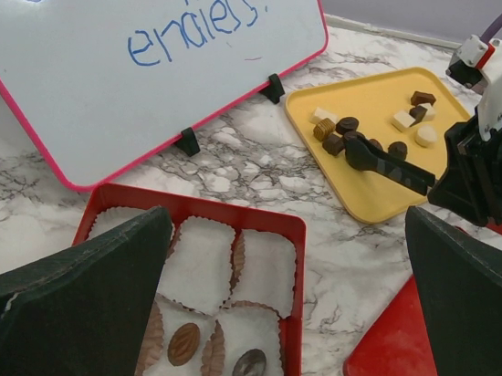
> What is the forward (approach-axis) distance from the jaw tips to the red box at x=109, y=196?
138 mm.
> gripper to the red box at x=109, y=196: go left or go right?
Left.
